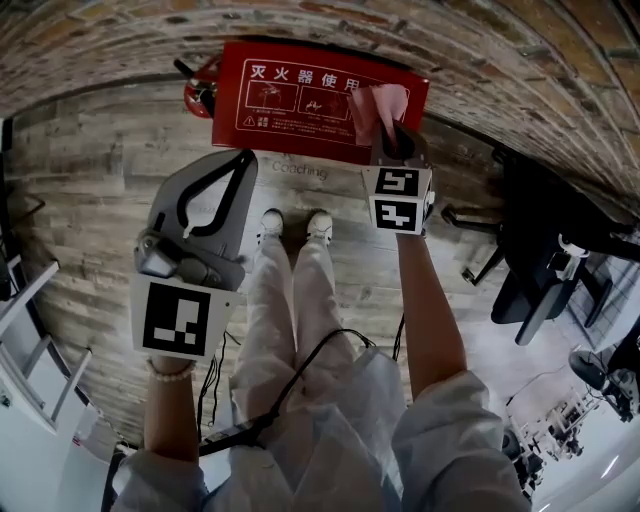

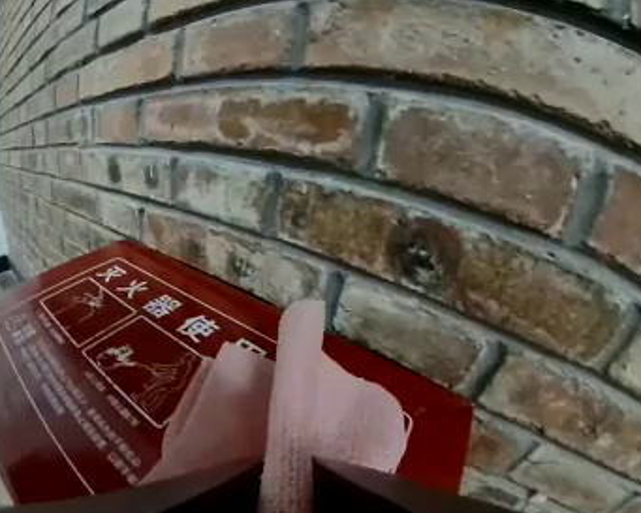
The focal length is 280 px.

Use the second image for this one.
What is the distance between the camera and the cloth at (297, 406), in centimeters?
around 8.8 centimetres

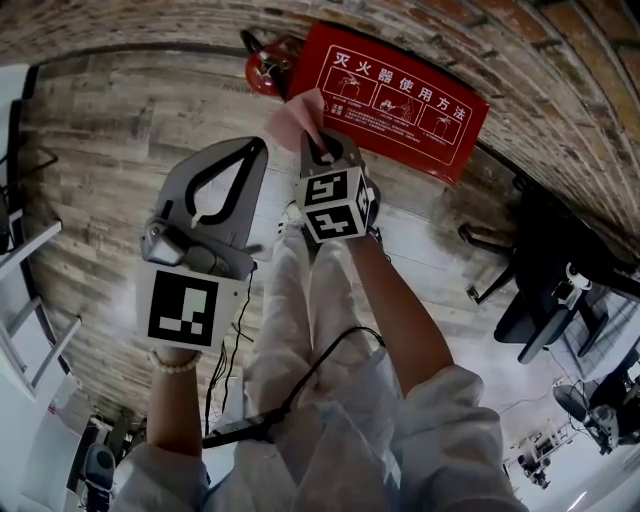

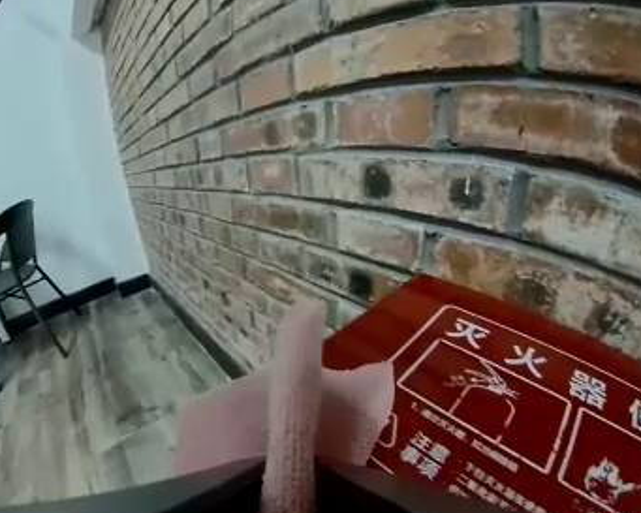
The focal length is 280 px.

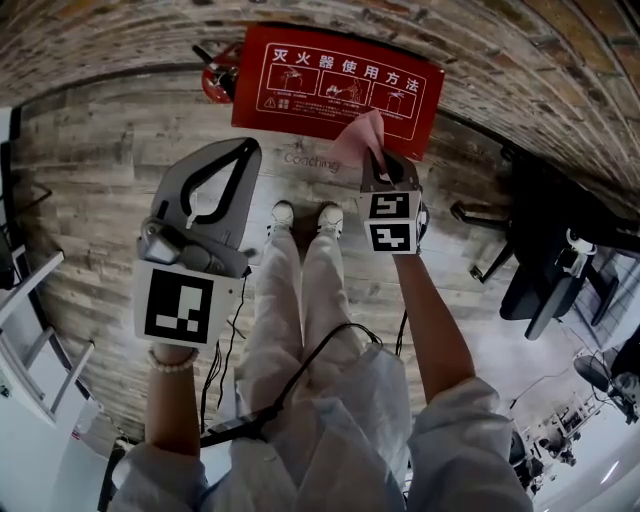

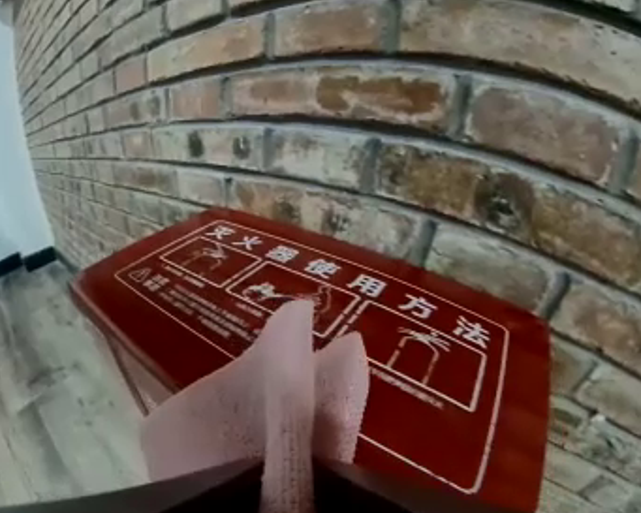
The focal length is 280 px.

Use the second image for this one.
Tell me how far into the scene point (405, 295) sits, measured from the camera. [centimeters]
around 17.5 centimetres

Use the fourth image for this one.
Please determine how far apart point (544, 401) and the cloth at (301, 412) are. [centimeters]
around 12.3 centimetres

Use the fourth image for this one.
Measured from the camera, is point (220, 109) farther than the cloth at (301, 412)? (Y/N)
Y

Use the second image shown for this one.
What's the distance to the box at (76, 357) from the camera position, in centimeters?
around 12.5 centimetres

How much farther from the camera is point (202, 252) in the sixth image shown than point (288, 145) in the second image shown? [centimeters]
4.4 centimetres

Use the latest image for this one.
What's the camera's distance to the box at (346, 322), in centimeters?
around 16.5 centimetres

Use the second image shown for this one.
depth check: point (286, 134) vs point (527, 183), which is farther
point (286, 134)

